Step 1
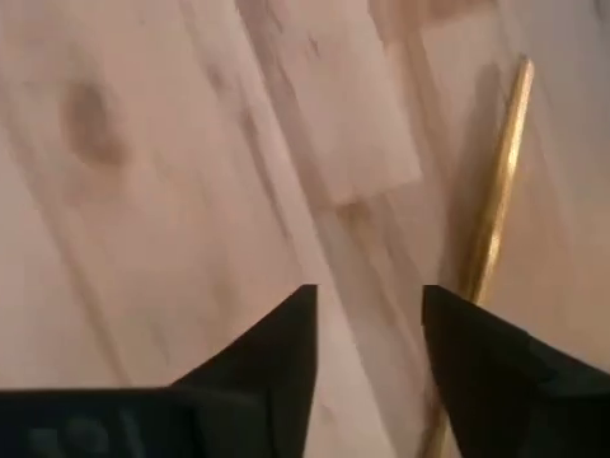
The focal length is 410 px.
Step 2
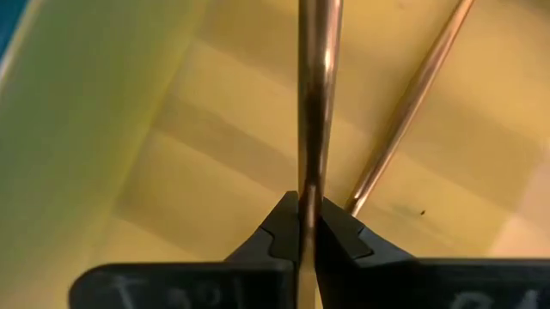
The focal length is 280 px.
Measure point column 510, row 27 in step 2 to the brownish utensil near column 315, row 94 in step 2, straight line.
12 centimeters.
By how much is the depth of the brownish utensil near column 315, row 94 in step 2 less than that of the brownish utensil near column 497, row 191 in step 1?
7 centimeters.
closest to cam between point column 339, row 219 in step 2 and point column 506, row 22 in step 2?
Point column 339, row 219 in step 2.
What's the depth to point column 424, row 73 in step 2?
13 centimeters.
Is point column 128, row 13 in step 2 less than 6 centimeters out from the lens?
No.
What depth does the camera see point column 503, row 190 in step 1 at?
14 centimeters.
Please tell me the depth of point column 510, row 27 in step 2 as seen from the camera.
13 centimeters.
